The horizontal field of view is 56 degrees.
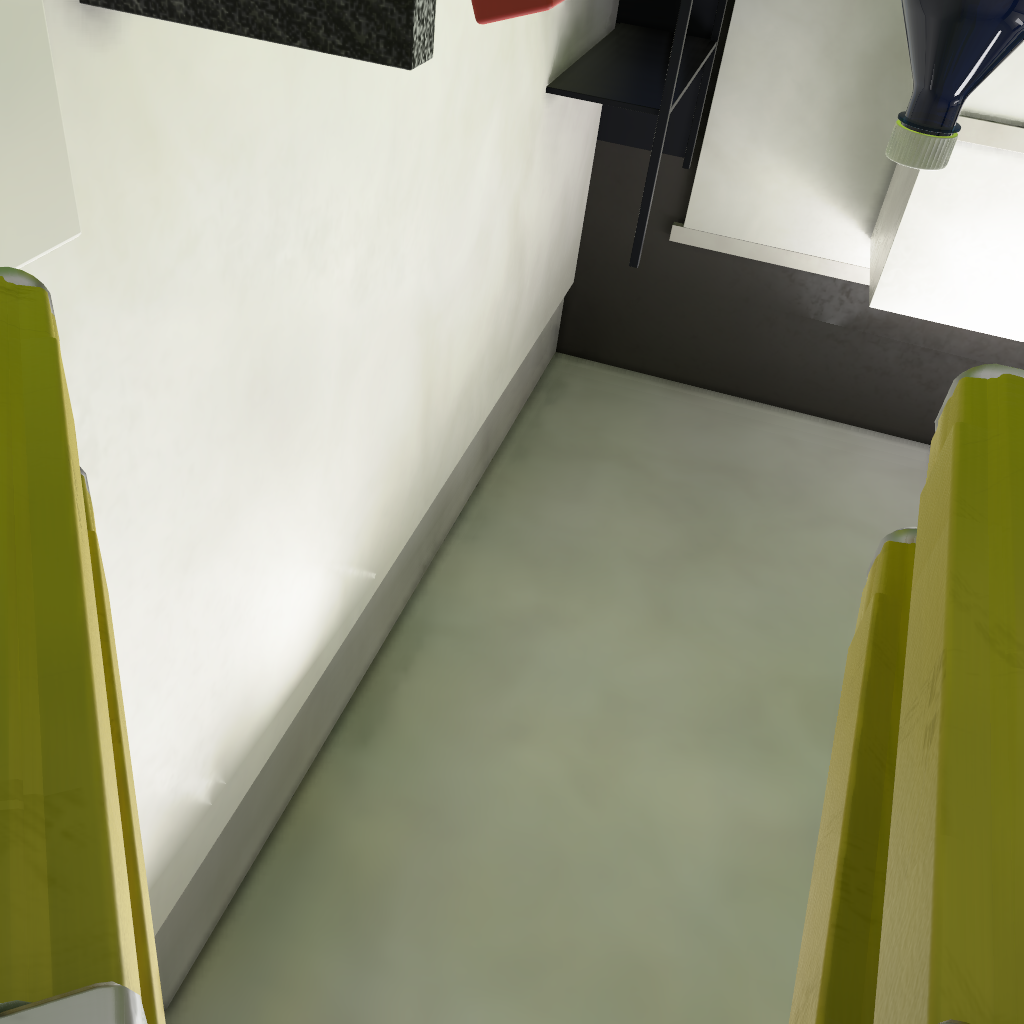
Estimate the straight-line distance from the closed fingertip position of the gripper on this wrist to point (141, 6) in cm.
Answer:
83.1

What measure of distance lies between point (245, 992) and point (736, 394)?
9.192ft

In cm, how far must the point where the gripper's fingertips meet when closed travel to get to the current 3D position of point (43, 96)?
21.7

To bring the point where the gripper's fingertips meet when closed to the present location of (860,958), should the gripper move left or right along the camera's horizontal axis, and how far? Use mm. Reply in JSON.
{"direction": "right", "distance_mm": 36}

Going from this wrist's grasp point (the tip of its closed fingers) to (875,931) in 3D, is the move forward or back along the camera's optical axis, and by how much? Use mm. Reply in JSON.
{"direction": "back", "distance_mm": 47}

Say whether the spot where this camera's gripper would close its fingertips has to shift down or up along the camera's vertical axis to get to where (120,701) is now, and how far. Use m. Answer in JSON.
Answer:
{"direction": "down", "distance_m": 0.033}

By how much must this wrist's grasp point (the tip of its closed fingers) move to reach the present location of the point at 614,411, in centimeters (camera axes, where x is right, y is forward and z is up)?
(38.8, 351.5, 36.9)

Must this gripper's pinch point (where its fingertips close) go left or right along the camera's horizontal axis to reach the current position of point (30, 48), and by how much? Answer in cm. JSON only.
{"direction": "left", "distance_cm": 13.3}

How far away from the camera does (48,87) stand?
0.918 feet

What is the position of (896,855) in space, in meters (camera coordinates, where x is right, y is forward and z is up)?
(0.033, 0.083, -0.030)

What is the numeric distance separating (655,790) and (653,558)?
0.865 m

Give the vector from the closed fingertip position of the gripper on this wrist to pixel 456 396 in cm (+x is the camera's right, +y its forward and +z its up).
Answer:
(-13.4, 221.5, 27.1)

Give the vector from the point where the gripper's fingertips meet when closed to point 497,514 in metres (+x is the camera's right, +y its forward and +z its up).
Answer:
(-0.045, 2.943, -0.018)

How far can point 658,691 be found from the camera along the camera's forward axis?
8.437ft

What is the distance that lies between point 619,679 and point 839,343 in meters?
1.745

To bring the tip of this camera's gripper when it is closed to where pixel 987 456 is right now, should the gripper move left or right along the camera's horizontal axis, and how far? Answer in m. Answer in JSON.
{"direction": "right", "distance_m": 0.059}

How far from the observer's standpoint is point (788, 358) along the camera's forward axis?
3.695 m

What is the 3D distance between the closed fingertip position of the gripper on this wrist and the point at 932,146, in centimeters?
41.2

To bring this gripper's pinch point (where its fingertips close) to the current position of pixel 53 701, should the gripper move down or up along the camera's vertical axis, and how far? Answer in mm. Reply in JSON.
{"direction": "down", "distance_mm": 25}

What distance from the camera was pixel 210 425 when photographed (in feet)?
4.028
